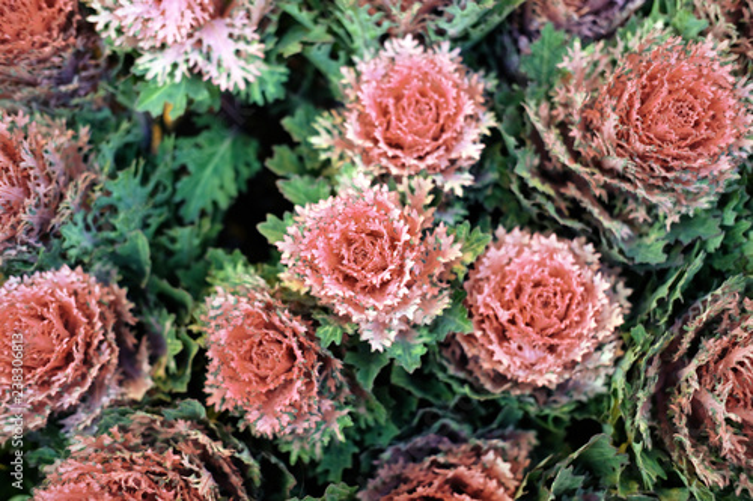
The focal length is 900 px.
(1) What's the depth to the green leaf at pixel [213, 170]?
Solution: Roughly 1.032 meters from the viewpoint.
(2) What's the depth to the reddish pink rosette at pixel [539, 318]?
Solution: Roughly 0.828 meters from the viewpoint.
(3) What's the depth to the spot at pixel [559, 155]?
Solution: Roughly 0.865 meters from the viewpoint.
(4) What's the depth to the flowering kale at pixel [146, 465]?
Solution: Roughly 0.838 meters from the viewpoint.
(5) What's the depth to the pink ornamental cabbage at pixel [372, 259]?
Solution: Roughly 0.777 meters from the viewpoint.
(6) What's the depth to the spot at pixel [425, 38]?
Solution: Roughly 0.937 meters from the viewpoint.
